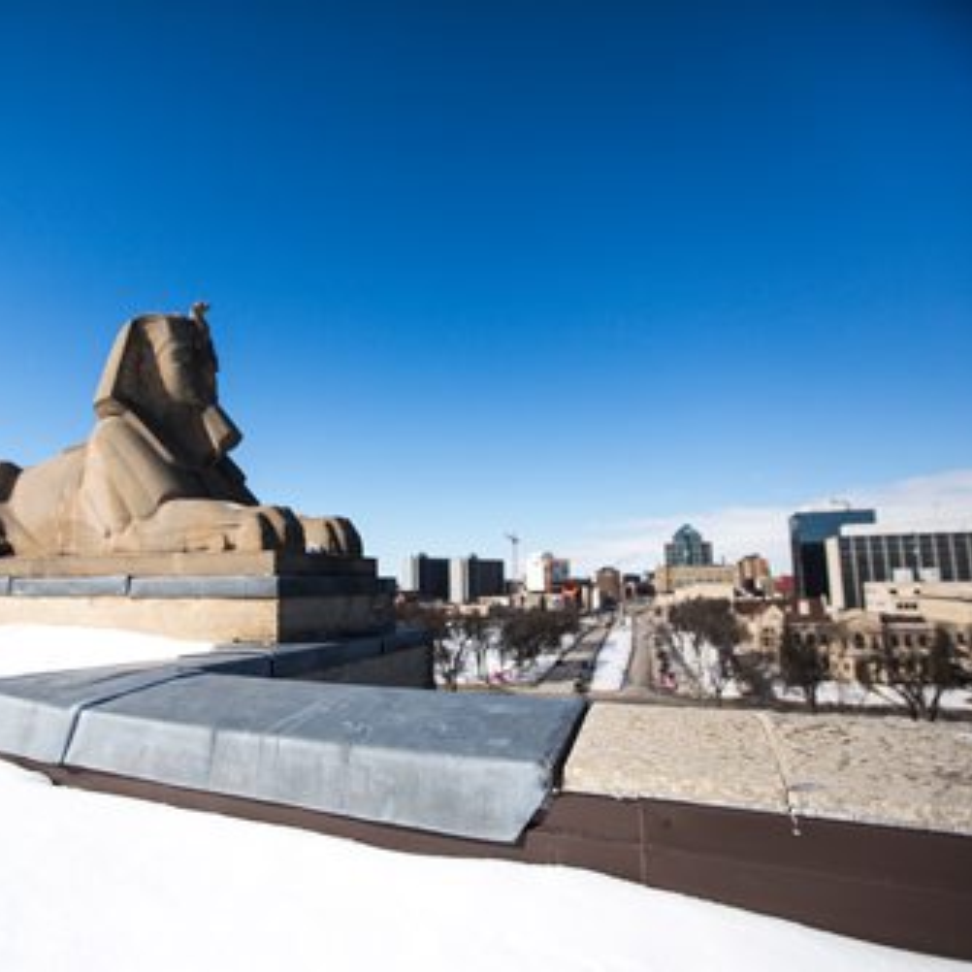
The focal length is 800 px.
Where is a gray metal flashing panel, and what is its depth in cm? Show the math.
Location: (339, 746)
Endpoints: (77, 729), (554, 763)
Span in the image = √((554 - 77)² + (763 - 729)²) = 478 px
Physical span ≈ 159.6 cm
Depth = focal length · physical span / span in the image = 800 · 159.6 / 478 = 267.1 cm
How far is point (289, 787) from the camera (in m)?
2.61
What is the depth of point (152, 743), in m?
2.83
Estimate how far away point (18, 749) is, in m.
3.03
